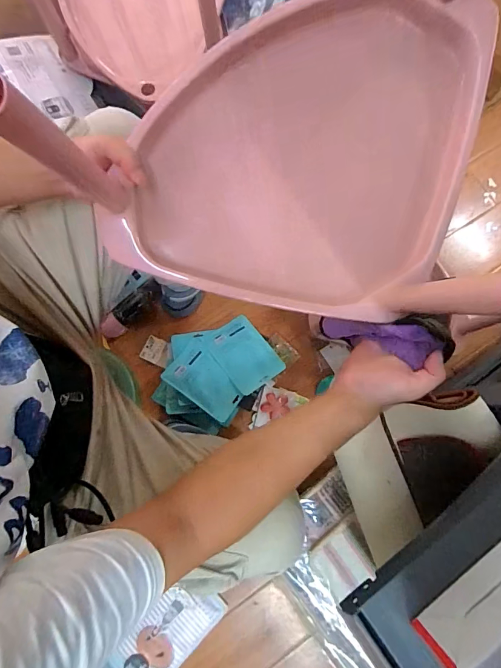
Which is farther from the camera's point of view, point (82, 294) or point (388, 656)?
point (82, 294)

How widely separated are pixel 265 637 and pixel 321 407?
70.8 centimetres

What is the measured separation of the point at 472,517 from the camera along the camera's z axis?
0.406 metres

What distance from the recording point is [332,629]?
2.066 ft

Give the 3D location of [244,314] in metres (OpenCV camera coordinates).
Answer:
(-0.014, -0.047, 0.919)

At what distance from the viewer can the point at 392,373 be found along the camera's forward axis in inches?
15.84

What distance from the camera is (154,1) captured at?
0.918m

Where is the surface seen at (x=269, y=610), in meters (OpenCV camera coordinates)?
(0.045, 0.627, 0.799)

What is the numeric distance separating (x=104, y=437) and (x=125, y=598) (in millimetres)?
234

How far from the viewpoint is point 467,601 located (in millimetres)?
339

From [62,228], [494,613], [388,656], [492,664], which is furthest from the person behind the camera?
[62,228]

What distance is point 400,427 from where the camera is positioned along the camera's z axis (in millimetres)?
664

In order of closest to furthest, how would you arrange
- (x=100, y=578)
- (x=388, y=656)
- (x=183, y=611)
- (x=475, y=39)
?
(x=100, y=578)
(x=388, y=656)
(x=475, y=39)
(x=183, y=611)

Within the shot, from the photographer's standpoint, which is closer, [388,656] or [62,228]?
[388,656]

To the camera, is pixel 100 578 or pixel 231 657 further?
pixel 231 657

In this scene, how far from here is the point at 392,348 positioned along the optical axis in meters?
0.419

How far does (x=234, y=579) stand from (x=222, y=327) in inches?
23.46

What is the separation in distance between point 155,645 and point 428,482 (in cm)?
68.0

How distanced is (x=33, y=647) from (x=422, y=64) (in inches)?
25.12

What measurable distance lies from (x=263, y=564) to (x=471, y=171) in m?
1.167

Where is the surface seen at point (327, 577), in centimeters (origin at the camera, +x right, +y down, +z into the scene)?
(13.6, 43.1, 62.3)

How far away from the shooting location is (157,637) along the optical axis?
0.768 m

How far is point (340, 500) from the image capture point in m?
0.680
